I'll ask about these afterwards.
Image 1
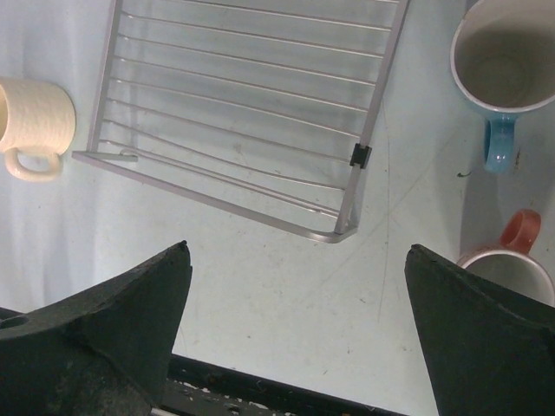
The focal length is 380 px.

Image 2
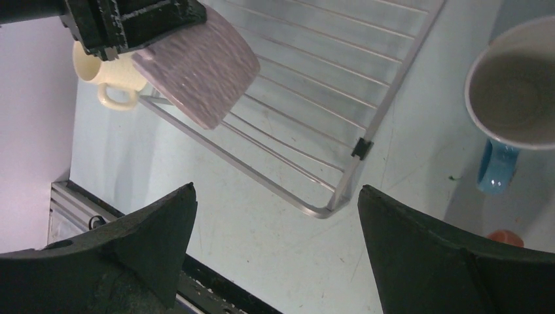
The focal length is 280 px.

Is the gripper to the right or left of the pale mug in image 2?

right

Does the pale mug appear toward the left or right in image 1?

right

